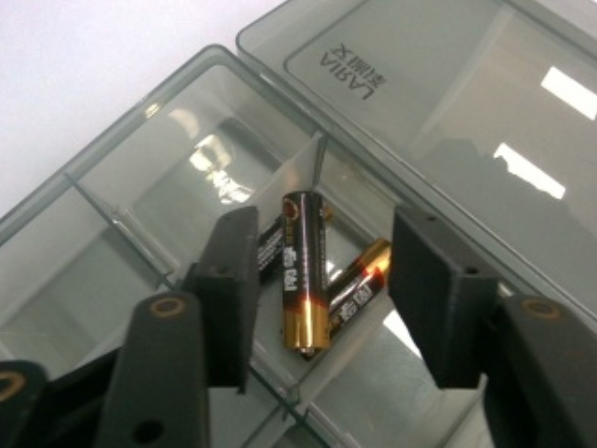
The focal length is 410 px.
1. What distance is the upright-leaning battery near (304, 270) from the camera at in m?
The upright-leaning battery near (304, 270) sits about 0.132m away.
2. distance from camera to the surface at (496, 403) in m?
It's 0.068m away.
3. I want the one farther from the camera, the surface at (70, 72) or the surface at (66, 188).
The surface at (70, 72).
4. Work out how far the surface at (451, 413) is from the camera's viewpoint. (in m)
0.141m, roughly.
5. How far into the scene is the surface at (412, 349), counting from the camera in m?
I'd say 0.146m.
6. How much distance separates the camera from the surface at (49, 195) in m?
Around 0.119m.
